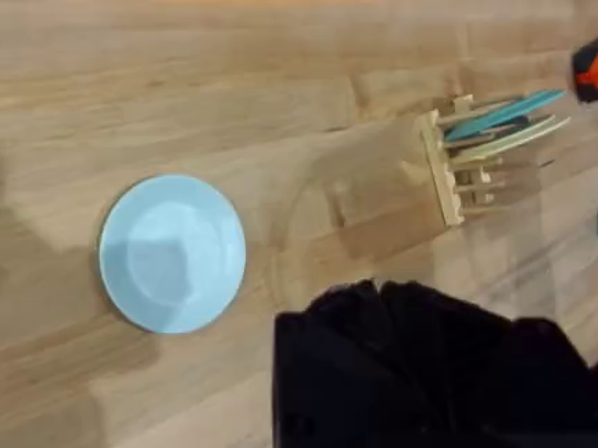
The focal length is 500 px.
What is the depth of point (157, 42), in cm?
36.0
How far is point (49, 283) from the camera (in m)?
0.320
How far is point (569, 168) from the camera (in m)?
0.744
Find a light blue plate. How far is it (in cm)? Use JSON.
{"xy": [172, 237], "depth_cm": 36.5}
